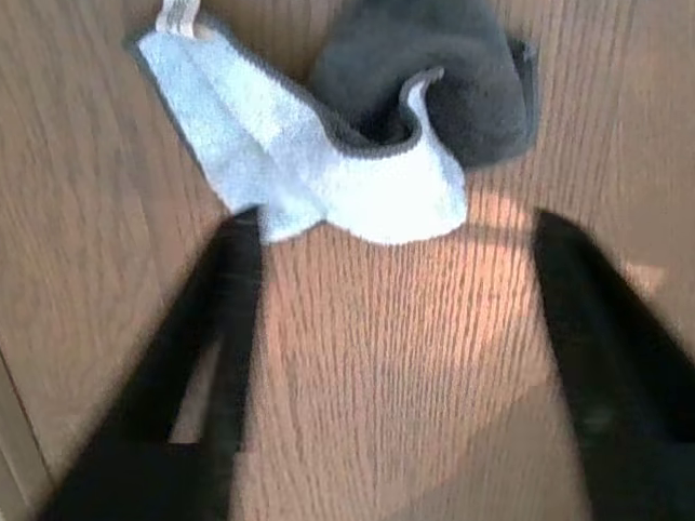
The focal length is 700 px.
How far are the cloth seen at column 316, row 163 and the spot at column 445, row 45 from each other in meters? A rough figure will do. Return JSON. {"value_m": 0.08}
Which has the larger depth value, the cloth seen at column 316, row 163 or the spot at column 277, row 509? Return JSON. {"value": "spot at column 277, row 509"}
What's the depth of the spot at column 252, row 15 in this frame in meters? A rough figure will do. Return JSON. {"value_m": 0.34}
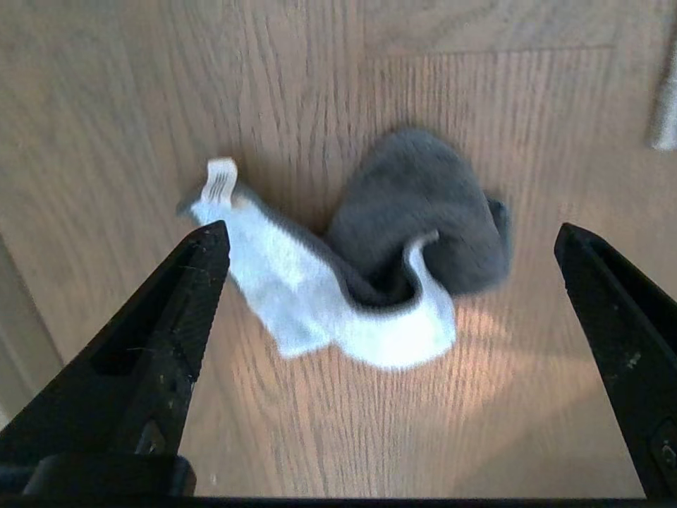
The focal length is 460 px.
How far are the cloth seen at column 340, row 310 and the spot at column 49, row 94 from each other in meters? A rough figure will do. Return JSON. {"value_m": 0.20}
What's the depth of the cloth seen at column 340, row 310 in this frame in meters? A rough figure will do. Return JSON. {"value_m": 0.23}
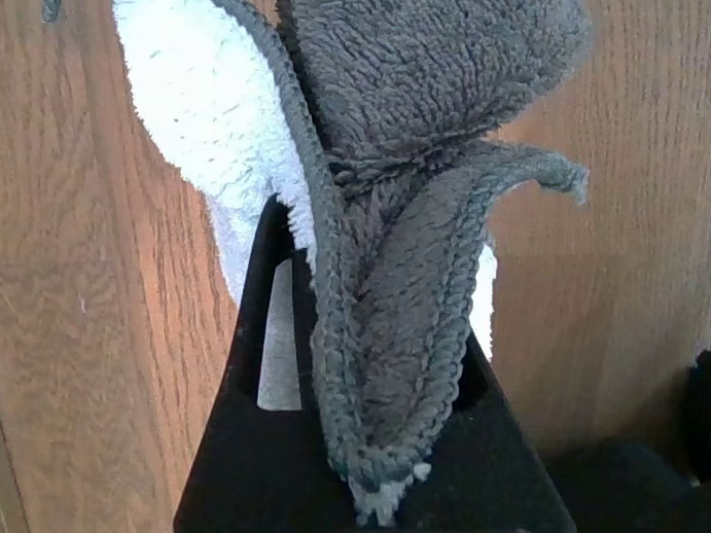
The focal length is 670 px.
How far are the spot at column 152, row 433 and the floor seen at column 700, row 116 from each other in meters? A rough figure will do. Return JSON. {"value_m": 0.48}
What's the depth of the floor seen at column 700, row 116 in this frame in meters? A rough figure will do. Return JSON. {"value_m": 0.48}
